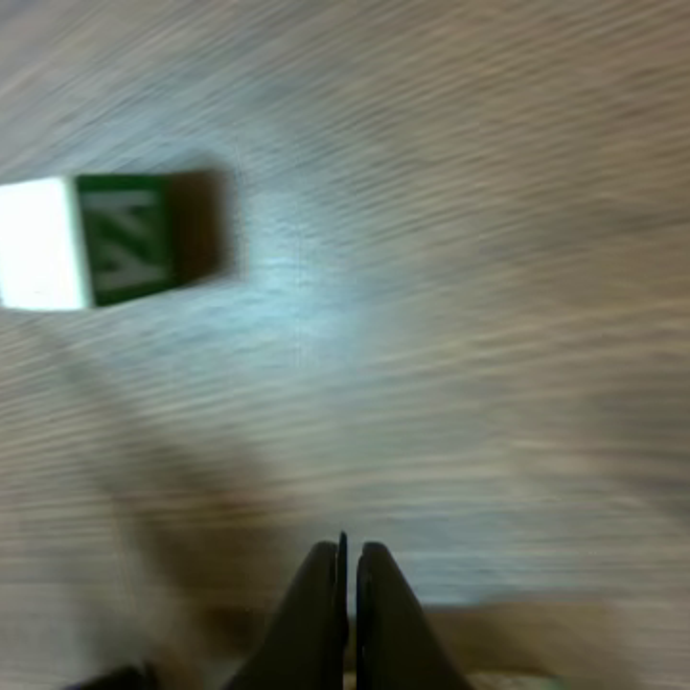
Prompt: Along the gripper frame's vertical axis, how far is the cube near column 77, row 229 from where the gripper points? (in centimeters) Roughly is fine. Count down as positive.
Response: -4

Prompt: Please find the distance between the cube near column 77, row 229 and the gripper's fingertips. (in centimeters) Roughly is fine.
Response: 9

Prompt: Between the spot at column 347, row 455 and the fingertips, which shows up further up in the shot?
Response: the spot at column 347, row 455

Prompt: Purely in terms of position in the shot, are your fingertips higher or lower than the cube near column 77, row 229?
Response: lower

